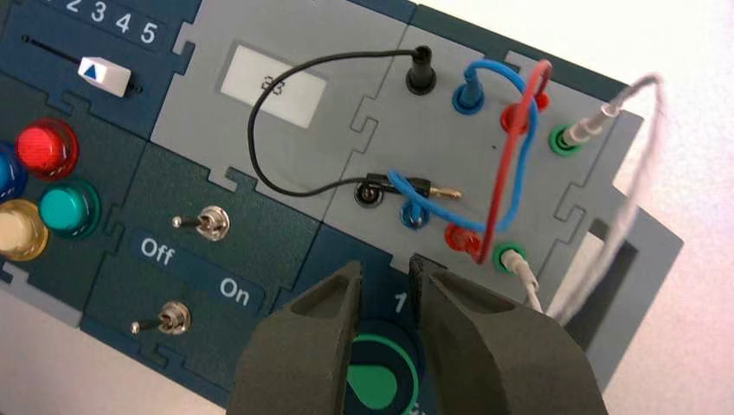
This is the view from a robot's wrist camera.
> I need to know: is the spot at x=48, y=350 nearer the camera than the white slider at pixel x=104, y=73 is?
no
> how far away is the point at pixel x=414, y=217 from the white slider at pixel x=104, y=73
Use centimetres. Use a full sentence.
The straight-line distance between the white slider at pixel x=104, y=73 and the point at pixel x=414, y=217 is 16.1 cm.
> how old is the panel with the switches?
I can't tell its age from a photo.
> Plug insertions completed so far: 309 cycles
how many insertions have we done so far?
309 cycles
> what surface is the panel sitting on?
A plain whitish surface
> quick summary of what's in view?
A gripper is over a modular task board of interlocking panels with buttons, toggle switches, a slider, a dial and coloured cables in sockets.
